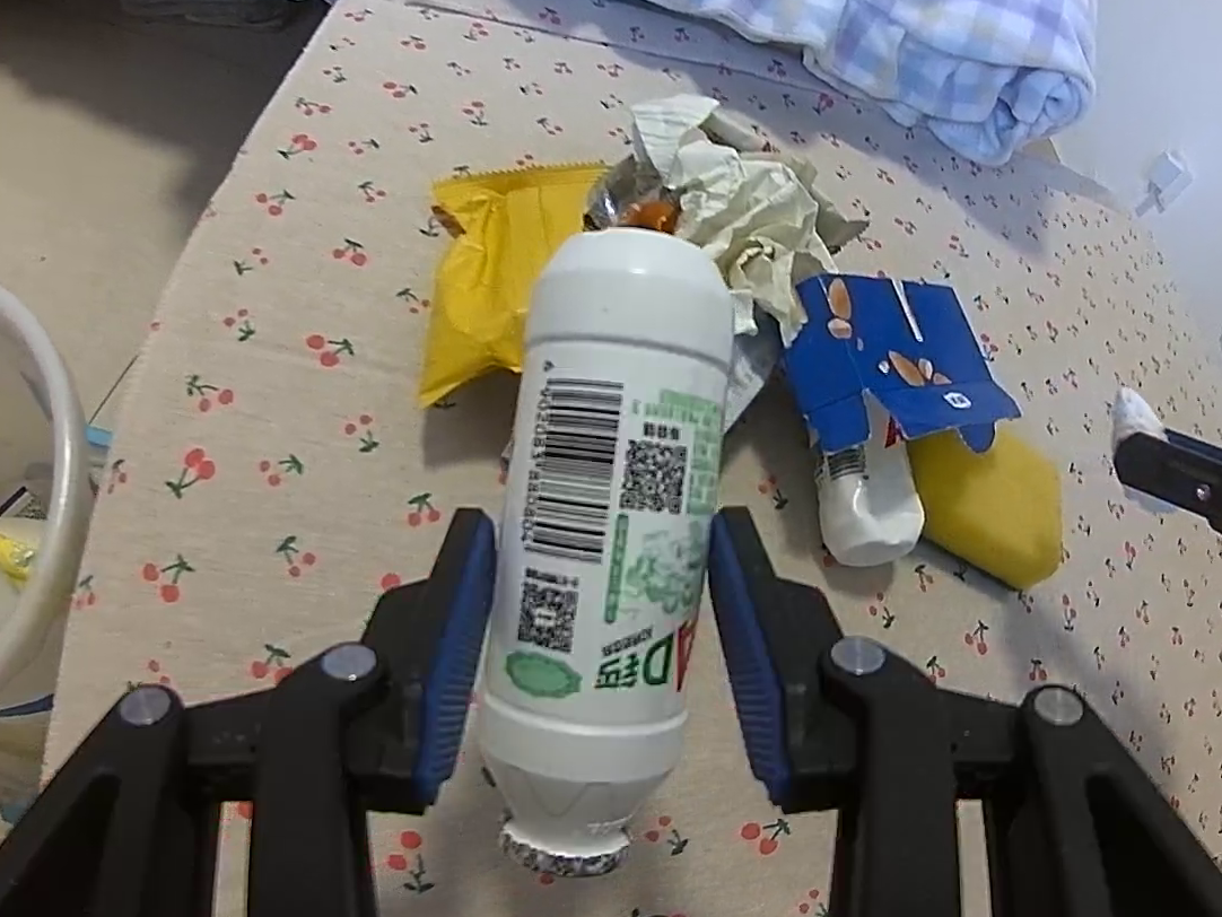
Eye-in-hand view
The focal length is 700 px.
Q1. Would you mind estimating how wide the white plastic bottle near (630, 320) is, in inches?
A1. The white plastic bottle near (630, 320): about 1.3 inches.

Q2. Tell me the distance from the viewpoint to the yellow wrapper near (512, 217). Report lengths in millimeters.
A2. 263 millimeters from the camera.

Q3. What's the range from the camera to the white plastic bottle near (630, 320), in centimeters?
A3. Estimated at 11.2 centimeters.

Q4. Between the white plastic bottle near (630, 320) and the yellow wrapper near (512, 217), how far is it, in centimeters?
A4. Close to 16.3 centimeters.

